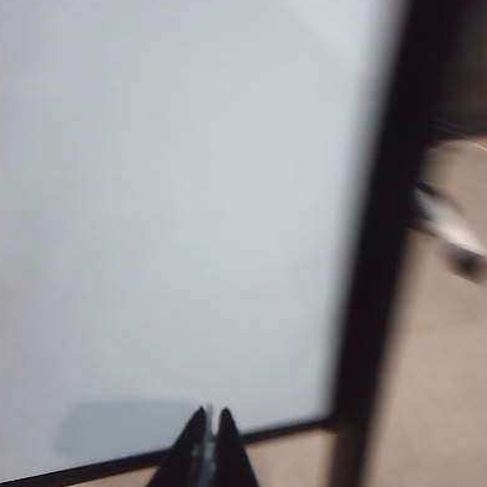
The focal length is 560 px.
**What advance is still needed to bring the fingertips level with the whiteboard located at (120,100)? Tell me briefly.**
17.2 cm from the fingertips.

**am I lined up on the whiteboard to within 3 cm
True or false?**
False

